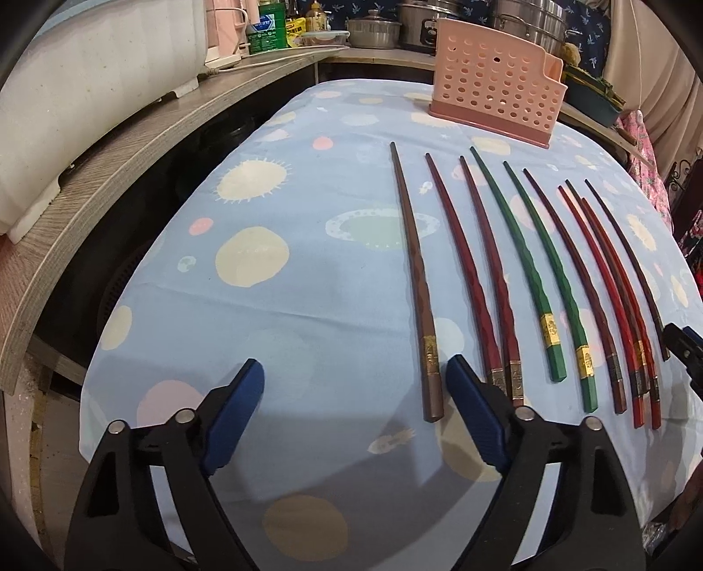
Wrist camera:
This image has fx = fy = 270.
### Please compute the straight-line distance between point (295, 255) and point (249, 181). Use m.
about 0.100 meters

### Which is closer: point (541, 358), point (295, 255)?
point (541, 358)

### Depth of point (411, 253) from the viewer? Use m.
about 0.156 meters

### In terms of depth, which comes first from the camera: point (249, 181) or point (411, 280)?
point (411, 280)

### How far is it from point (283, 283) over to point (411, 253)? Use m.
about 0.076 meters

